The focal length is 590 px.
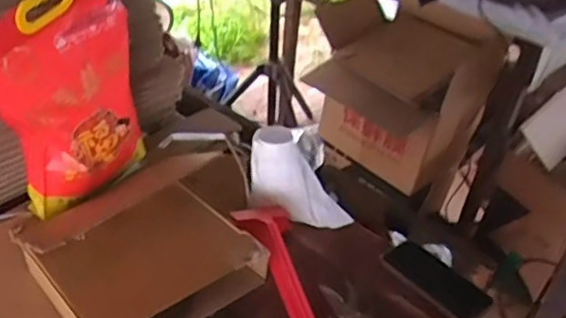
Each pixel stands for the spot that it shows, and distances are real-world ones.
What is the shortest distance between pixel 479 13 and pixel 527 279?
882 millimetres

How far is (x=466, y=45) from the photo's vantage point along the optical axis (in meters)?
2.16

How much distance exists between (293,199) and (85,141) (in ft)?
1.16

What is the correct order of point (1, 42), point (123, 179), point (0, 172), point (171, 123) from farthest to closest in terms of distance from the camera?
point (171, 123)
point (123, 179)
point (0, 172)
point (1, 42)

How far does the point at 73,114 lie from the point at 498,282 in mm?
1680

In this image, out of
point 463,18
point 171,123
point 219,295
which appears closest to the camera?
point 219,295

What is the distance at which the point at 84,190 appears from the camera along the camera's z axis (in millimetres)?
956

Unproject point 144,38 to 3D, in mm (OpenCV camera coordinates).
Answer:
(-269, -233, 1140)

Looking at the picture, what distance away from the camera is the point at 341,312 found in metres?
0.85

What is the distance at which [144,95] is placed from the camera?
3.970 feet

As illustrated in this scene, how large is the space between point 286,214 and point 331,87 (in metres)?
0.99

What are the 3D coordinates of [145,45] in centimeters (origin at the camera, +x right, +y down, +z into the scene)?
(-26.8, -22.1, 114.2)

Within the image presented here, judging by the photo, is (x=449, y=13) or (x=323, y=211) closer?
(x=323, y=211)

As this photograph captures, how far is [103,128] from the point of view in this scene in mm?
930

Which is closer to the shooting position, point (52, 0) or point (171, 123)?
point (52, 0)

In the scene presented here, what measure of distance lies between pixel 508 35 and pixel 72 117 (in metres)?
1.54

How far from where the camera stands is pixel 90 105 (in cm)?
89.8

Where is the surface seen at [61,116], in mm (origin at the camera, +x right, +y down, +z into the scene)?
(-333, -65, 863)

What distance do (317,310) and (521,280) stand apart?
142.8cm

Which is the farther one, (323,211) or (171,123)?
(171,123)

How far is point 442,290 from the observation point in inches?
36.84

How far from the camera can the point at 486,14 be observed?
1997 mm

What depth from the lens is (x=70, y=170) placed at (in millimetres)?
917
